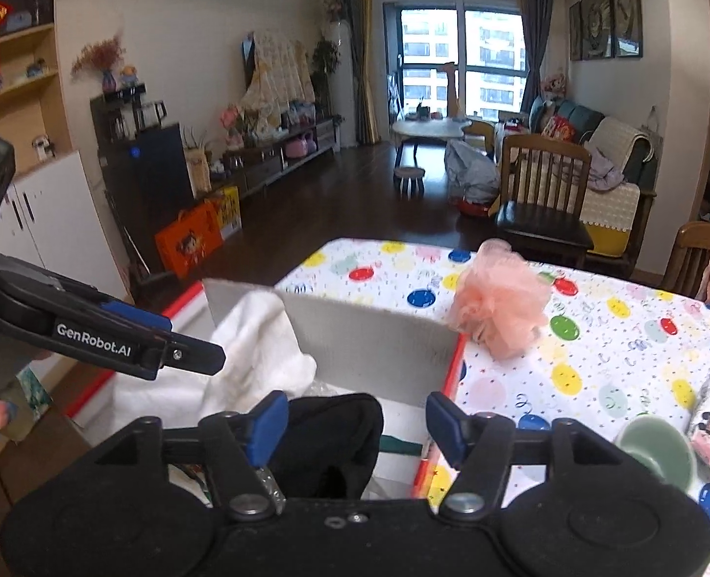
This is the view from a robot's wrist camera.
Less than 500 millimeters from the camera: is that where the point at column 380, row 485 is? Yes.
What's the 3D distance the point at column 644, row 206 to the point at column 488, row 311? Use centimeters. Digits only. 179.1
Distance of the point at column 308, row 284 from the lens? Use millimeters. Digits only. 540
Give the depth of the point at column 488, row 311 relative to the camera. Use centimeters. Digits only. 37.2
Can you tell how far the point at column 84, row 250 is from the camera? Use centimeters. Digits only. 146.6
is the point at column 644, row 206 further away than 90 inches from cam No.
